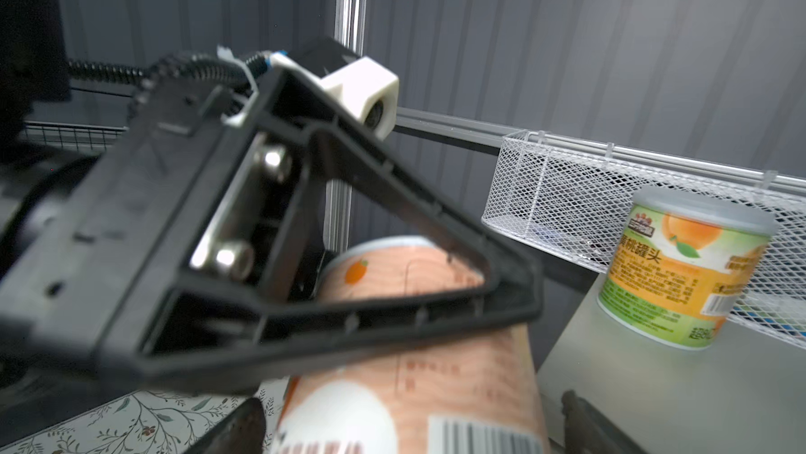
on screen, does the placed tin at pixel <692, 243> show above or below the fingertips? Above.
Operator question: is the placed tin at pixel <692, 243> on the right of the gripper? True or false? True.
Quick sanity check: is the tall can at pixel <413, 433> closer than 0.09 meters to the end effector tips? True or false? True.
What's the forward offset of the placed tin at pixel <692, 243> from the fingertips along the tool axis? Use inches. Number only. 3.9
